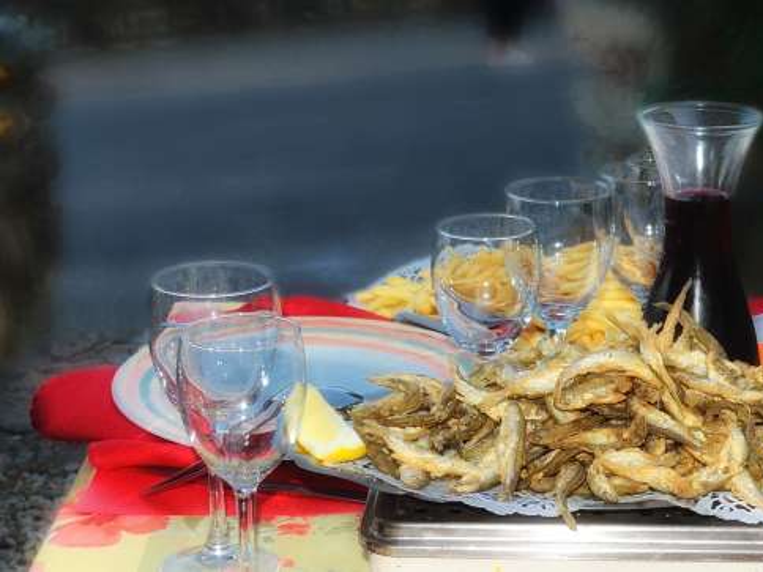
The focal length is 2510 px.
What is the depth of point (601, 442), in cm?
150.8
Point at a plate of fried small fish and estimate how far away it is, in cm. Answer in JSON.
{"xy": [629, 432], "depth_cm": 150.8}
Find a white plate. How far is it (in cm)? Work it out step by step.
Pixel: (323, 367)
Edges: (115, 402), (446, 339)
Span in pixels = √((446 - 115)² + (402 - 339)²) = 337 px
Actual span ≈ 24.4 cm
Distance from the camera = focal length × actual span / span in pixels = 2510 × 24.4 / 337 = 181.7 cm
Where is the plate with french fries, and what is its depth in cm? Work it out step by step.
Pixel: (423, 303)
Edges: (353, 293), (637, 312)
Span in pixels = √((637 - 353)² + (312 - 293)²) = 285 px
Actual span ≈ 22.4 cm
Distance from the camera = focal length × actual span / span in pixels = 2510 × 22.4 / 285 = 197.3 cm
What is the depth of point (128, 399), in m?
1.711
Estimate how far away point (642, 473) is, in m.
1.480
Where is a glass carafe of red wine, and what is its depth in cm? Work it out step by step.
Pixel: (702, 215)
Edges: (692, 101), (730, 356)
Span in pixels = √((730 - 692)² + (356 - 101)²) = 258 px
Actual span ≈ 17.5 cm
Distance from the camera = focal length × actual span / span in pixels = 2510 × 17.5 / 258 = 170.3 cm
